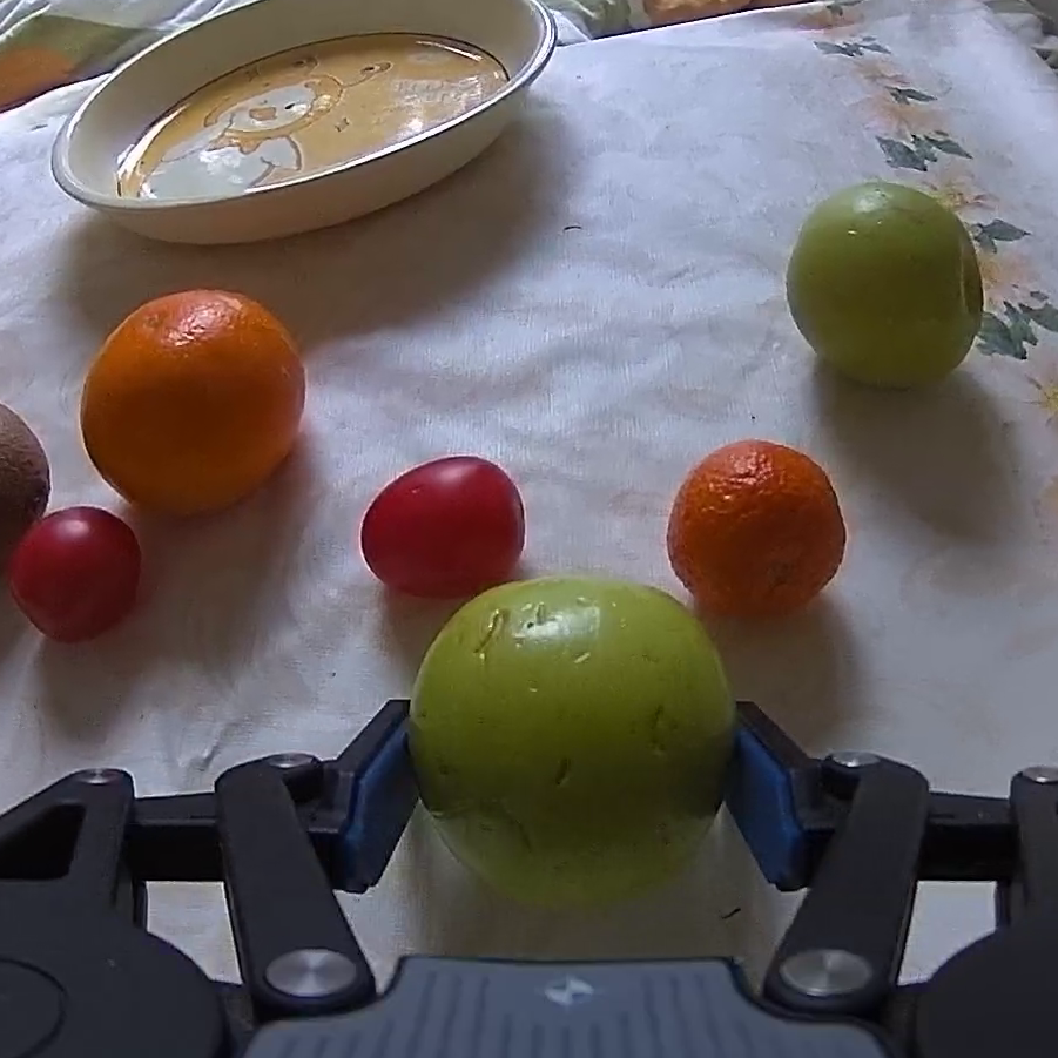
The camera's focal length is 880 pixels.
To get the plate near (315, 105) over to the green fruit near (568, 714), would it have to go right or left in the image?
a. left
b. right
b
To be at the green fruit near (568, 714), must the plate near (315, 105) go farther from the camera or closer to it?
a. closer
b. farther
a
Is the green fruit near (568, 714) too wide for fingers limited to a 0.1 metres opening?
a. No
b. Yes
a
